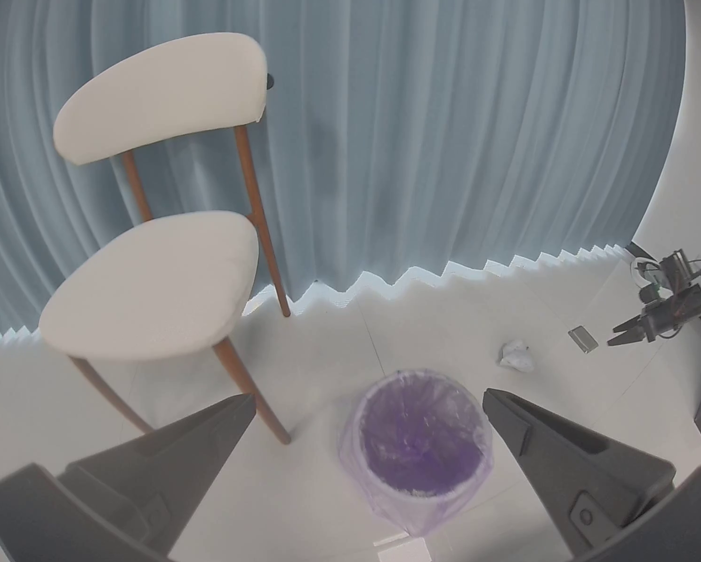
- Looking at this photo, what's the depth of the spot at pixel (294, 367)? A rough figure will do.
- ~69 cm
- Let me know the depth of the spot at pixel (281, 252). A rough figure will do.
- ~72 cm
- ok so the spot at pixel (276, 367) and the spot at pixel (288, 474), which one is further away from the camera in this shot
- The spot at pixel (276, 367)
- Looking at this photo, what's the depth of the spot at pixel (257, 204)? A rough figure will do.
- ~56 cm
- distance from camera to the spot at pixel (306, 197)? A rough figure will do.
- ~71 cm
- Camera distance of the spot at pixel (331, 493)? A rough figure will do.
- ~44 cm
